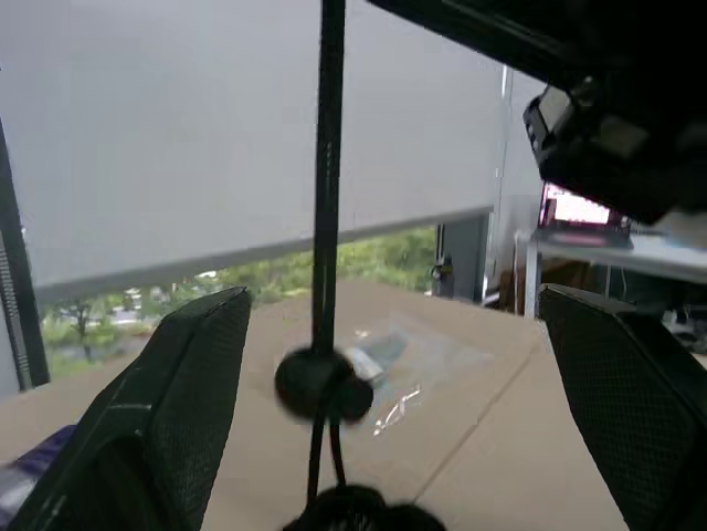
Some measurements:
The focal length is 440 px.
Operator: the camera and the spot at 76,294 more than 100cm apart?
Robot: no
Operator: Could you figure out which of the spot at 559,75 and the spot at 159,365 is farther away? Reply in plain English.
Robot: The more distant is the spot at 559,75.
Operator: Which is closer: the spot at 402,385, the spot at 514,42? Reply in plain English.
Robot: I'd say the spot at 514,42.
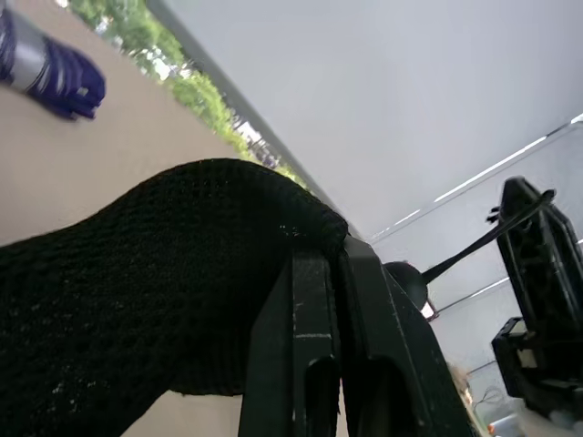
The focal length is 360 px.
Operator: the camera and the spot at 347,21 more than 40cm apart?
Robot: yes
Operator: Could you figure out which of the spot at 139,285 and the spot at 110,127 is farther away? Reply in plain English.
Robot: The more distant is the spot at 110,127.
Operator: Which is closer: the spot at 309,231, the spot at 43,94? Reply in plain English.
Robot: I'd say the spot at 309,231.
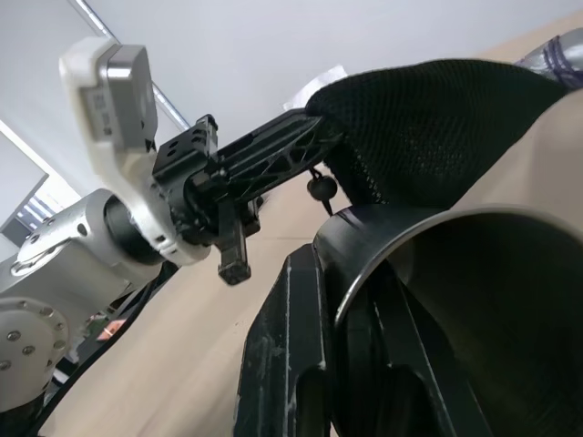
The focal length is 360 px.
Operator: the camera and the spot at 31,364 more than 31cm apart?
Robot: no
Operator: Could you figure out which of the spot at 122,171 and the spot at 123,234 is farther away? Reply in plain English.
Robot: The more distant is the spot at 123,234.
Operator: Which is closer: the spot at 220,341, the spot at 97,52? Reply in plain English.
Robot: I'd say the spot at 97,52.
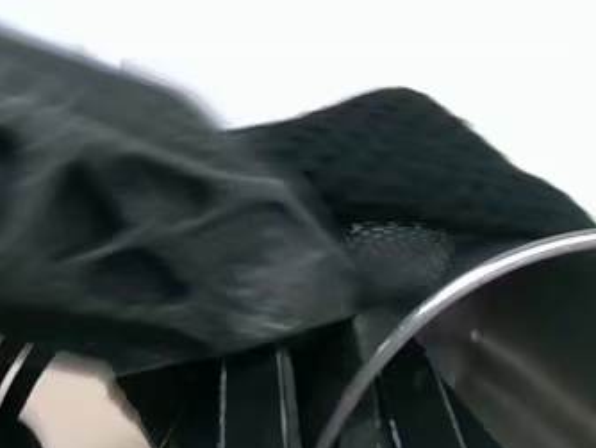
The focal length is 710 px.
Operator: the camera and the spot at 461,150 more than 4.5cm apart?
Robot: yes
